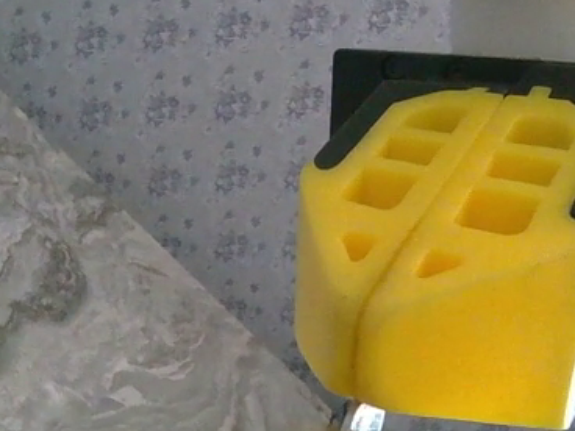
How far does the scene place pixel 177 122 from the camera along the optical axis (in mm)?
745

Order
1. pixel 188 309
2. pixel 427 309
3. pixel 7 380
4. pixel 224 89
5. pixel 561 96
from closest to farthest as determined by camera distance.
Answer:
pixel 427 309
pixel 561 96
pixel 7 380
pixel 188 309
pixel 224 89

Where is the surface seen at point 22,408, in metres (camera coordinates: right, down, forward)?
(-0.184, 0.134, 0.420)

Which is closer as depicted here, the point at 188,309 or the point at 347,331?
the point at 347,331

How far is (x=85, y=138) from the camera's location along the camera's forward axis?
2.531 ft

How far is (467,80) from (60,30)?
2.320 feet

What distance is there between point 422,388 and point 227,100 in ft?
2.196

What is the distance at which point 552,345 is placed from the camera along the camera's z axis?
84 mm

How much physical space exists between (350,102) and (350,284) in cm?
8.2

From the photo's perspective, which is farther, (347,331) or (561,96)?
(561,96)

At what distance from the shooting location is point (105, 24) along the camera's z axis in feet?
2.402

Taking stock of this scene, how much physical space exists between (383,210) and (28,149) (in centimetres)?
64.2

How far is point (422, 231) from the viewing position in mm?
89

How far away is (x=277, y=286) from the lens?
0.771 m

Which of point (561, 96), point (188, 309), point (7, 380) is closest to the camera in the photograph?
point (561, 96)

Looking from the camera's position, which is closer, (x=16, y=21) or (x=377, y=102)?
(x=377, y=102)

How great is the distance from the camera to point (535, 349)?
0.274 ft

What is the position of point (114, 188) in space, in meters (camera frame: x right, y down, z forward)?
(-0.218, -0.034, 0.780)

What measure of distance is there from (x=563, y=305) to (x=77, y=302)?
513 mm

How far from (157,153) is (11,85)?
203mm

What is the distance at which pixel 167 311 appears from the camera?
2.067ft

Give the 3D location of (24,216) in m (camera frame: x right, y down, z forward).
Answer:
(-0.245, 0.001, 0.573)

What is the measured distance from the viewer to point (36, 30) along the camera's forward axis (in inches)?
29.50
